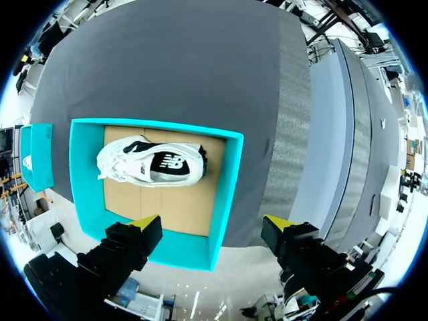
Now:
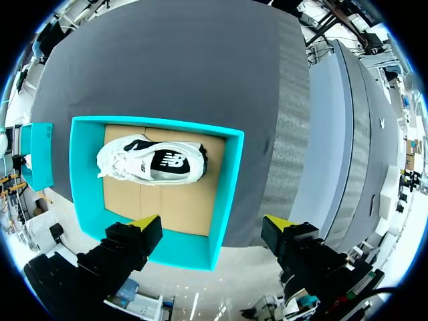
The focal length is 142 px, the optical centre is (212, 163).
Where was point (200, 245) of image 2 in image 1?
[200, 245]
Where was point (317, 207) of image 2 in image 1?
[317, 207]
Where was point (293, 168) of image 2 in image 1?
[293, 169]
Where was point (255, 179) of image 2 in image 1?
[254, 180]
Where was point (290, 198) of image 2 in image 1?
[290, 199]
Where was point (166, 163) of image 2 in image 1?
[166, 165]
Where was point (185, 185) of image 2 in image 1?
[185, 187]
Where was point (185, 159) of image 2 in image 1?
[184, 161]
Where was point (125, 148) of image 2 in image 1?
[124, 150]
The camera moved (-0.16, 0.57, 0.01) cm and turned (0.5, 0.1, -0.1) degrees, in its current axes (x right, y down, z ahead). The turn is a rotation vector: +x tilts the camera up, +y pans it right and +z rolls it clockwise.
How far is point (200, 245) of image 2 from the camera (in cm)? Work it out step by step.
Same point in image 1: (200, 245)
Lens distortion: too large to triangulate
Depth by eye ≈ 33.4 cm
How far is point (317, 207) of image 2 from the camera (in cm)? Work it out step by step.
Same point in image 1: (317, 207)
Lens distortion: too large to triangulate
Depth by eye ≈ 47.4 cm
